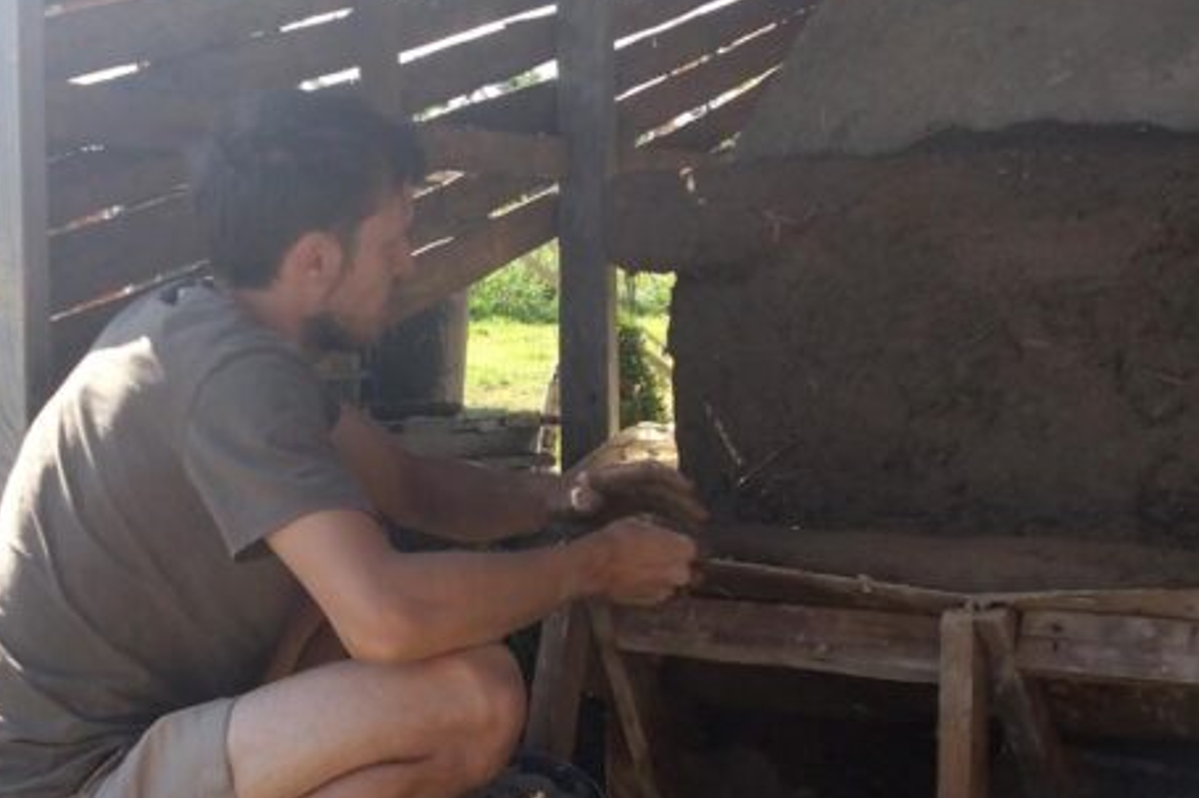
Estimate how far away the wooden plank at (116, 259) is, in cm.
432.4
